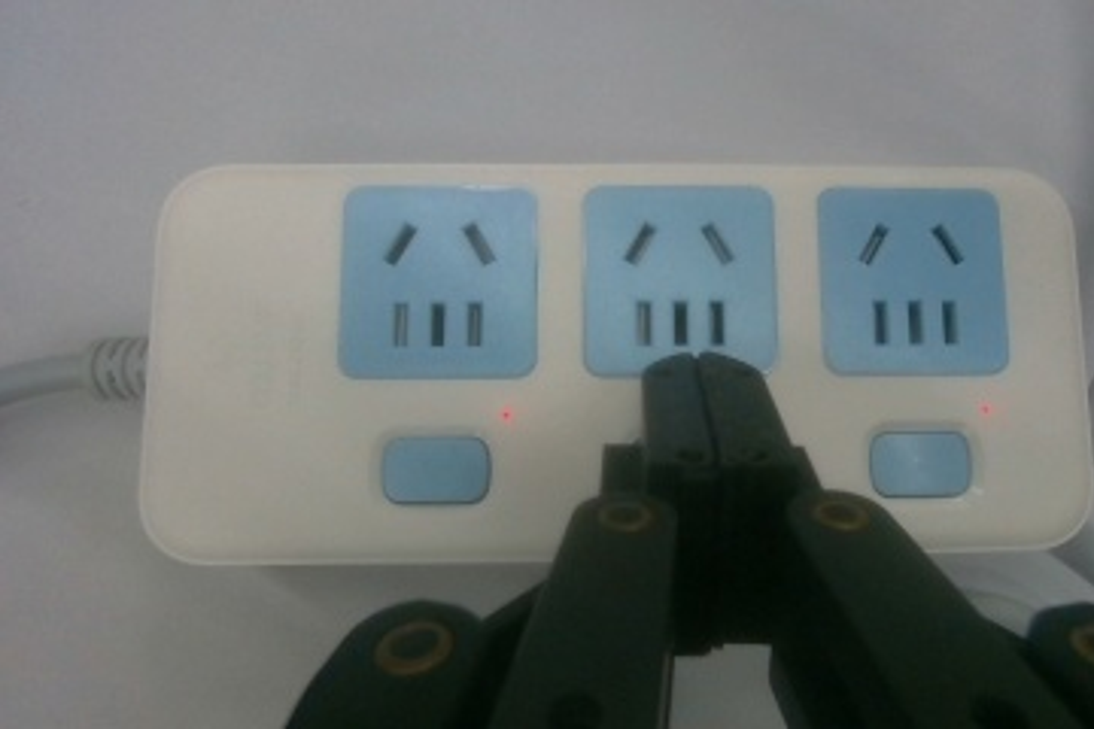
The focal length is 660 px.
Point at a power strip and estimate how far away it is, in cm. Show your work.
Position in the image: (417, 311)
Endpoints: (150, 362), (1083, 362)
Span in the image = 1083 − 150 = 933 px
True span ≈ 16.3 cm
Distance from the camera = focal length × true span / span in the image = 660 × 16.3 / 933 = 11.5 cm
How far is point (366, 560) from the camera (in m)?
0.110
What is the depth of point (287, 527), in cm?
11.0
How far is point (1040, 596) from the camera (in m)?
0.140
